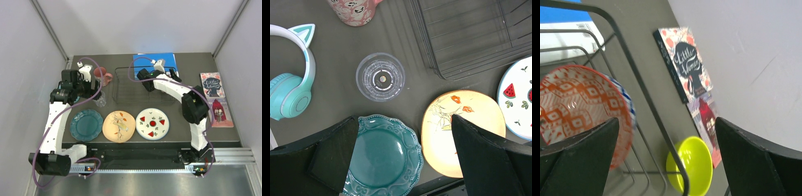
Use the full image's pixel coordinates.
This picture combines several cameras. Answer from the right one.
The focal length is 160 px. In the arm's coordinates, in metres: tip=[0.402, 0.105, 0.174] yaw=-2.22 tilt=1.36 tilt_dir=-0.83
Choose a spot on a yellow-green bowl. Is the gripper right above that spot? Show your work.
Yellow-green bowl: pixel (693, 163)
Spot straight below the gripper: (603, 141)
Offset right in the picture ≈ 0.196 m
Offset up in the picture ≈ -0.028 m
Picture right, in the arm's axes = (cos(yaw), sin(yaw)) = (cos(-2.22), sin(-2.22)) = (-0.605, -0.797)
Picture up, in the arm's axes = (-sin(yaw), cos(yaw)) = (0.797, -0.605)
Move = offset right * picture right + offset up * picture up = 0.196 * (-0.605, -0.797) + (-0.028) * (0.797, -0.605) = (-0.141, -0.139) m
Goal = tip + move = (0.402, 0.105) + (-0.141, -0.139) = (0.261, -0.034) m
Length of the move = sqrt((-0.141)^2 + (-0.139)^2) = 0.198 m
Lined up (within 0.02 m)? 0.198 >= 0.02, so no
